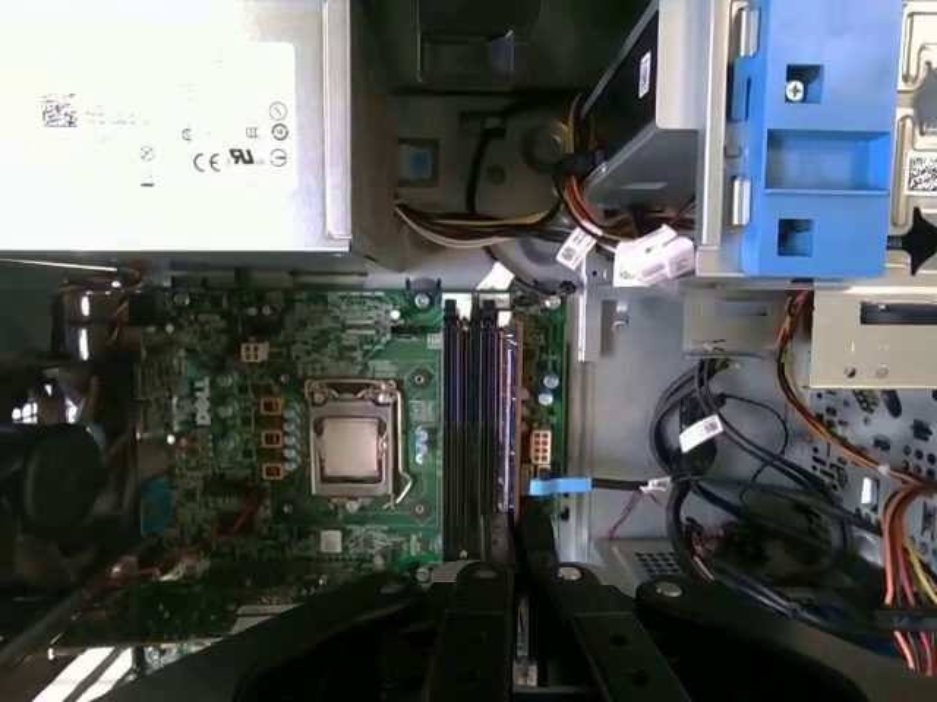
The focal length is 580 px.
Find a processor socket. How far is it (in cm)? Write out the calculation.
Position in the image: (356, 445)
Endpoints: (354, 379), (361, 496)
Span in the image = sqrt((361 - 354)^2 + (496 - 379)^2) = 117 px
Actual span ≈ 6.6 cm
Distance = focal length * actual span / span in the image = 580 * 6.6 / 117 = 32.7 cm
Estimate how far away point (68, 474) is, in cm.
22.8
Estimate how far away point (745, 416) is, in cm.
34.7
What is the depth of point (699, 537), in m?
0.290
